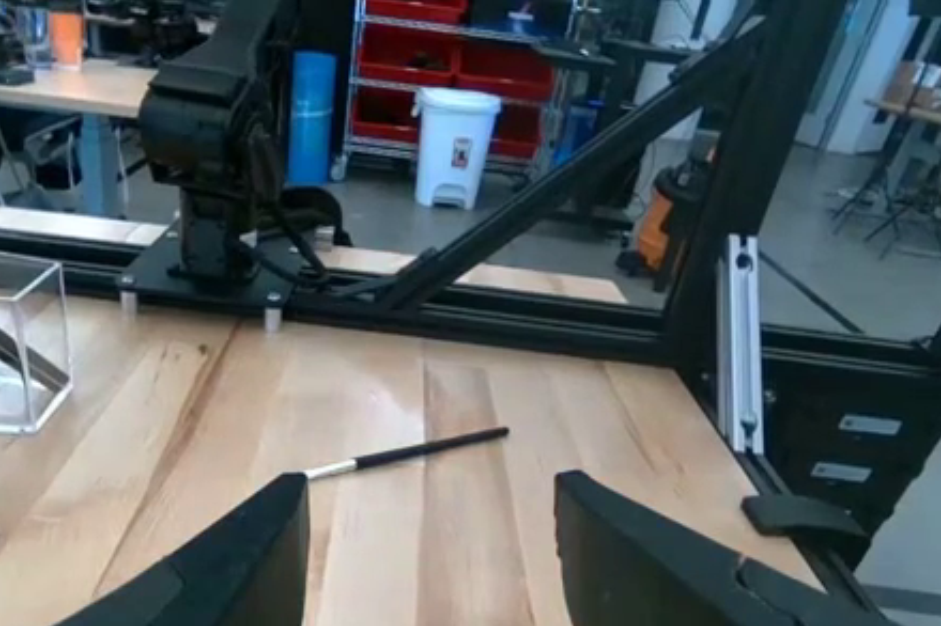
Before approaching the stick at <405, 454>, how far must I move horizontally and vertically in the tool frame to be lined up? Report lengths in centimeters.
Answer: right: 0.8 cm and down: 11.2 cm
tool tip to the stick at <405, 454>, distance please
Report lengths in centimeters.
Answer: 28.1 cm
